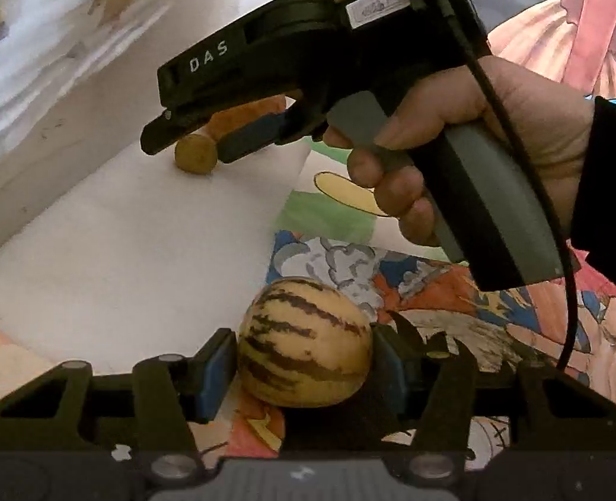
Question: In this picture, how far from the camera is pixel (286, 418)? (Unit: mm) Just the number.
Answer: 159

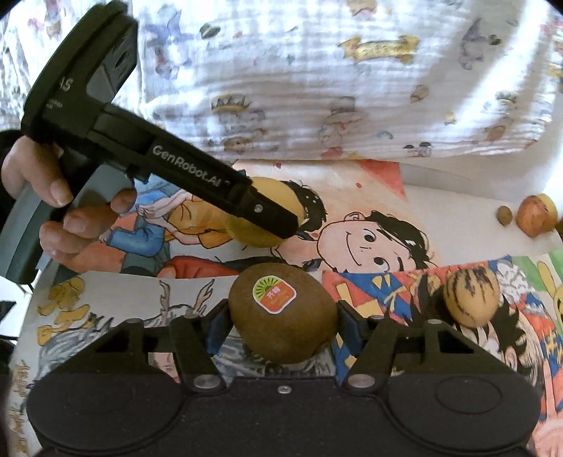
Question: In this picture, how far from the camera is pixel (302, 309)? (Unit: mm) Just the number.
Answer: 117

